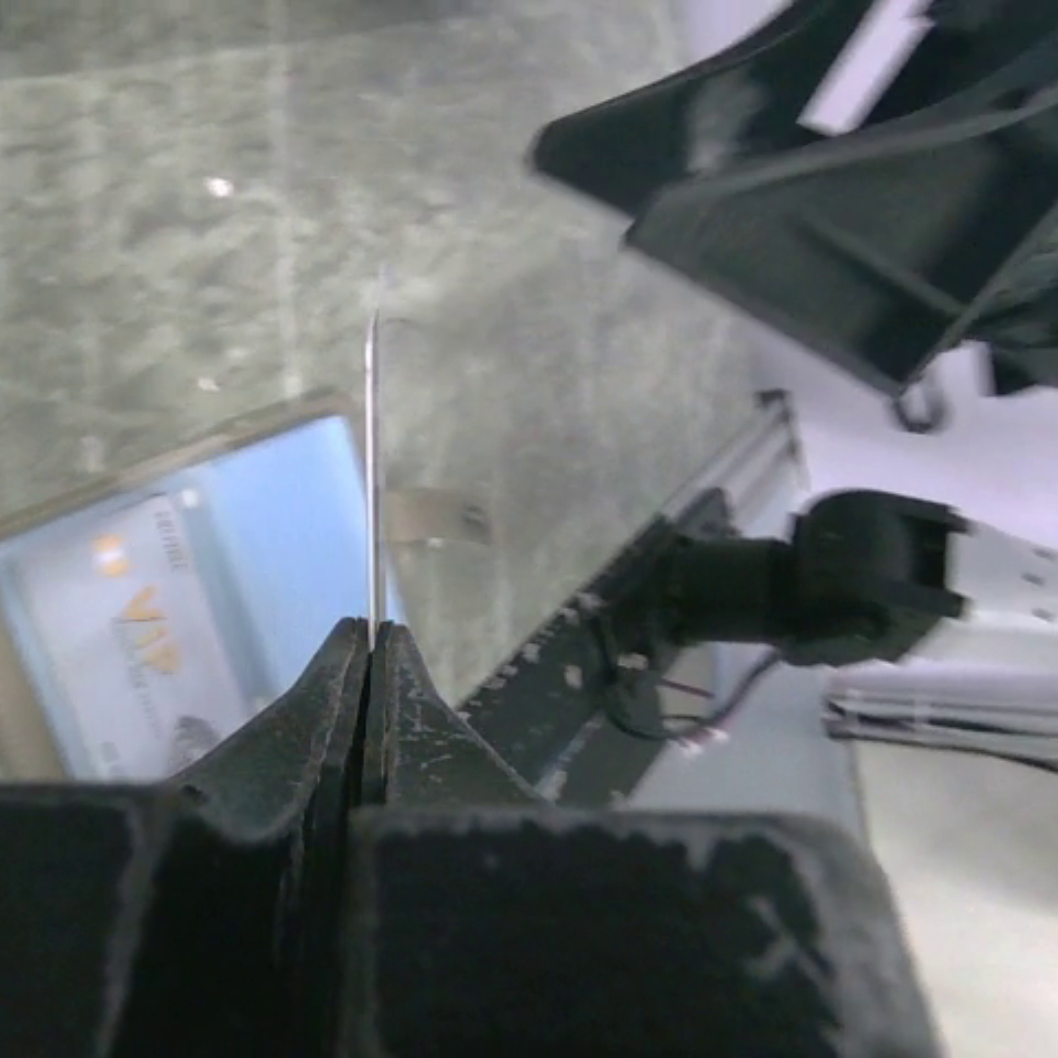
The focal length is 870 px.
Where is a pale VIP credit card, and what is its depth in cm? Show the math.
Pixel: (122, 616)
Opposite edges: (57, 677), (213, 616)
Apparent span = √((213 - 57)² + (677 - 616)²) = 168 px
Actual span ≈ 5.0 cm
Depth = focal length × actual span / apparent span = 870 × 5.0 / 168 = 25.9 cm
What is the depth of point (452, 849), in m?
0.034
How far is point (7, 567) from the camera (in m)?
0.225
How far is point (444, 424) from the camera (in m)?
0.377
